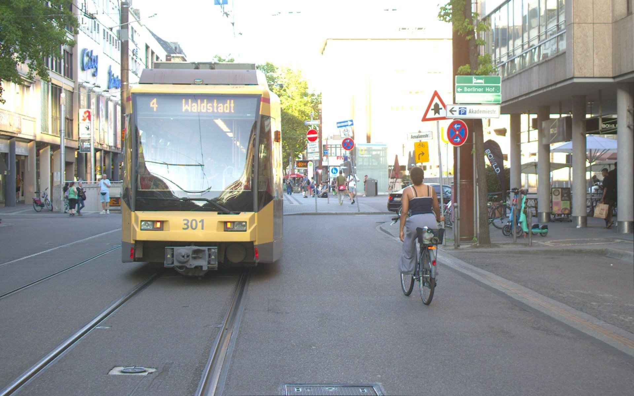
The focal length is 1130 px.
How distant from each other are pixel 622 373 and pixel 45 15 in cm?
2944

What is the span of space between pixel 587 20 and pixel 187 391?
2192 centimetres

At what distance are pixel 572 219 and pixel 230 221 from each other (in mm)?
23253

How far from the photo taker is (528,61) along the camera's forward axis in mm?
37226

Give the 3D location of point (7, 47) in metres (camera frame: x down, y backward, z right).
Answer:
(-4.49, -34.94, -9.49)

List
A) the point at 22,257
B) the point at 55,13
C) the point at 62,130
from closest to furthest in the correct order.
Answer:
the point at 22,257, the point at 55,13, the point at 62,130

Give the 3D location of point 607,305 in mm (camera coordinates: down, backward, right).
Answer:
(1396, -14219, 3677)

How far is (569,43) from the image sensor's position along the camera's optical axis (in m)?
30.6

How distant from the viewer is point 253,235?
52.5 ft

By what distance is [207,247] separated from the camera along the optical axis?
16.5 meters

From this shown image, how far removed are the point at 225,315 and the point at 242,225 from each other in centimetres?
323

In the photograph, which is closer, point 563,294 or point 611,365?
point 611,365

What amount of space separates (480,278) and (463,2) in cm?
912

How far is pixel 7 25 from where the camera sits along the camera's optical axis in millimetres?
33770

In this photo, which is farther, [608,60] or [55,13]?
[55,13]

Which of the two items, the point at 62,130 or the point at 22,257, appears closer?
the point at 22,257

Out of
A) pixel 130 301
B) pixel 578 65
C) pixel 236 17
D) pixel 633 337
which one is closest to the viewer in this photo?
pixel 633 337

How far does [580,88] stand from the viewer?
29.8m

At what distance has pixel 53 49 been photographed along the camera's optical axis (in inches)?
1392

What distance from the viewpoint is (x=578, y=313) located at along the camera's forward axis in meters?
13.7

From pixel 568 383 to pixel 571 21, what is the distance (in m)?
23.2

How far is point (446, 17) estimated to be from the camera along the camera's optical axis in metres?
25.6

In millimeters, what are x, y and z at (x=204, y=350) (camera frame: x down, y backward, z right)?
(1423, -10322, -1011)
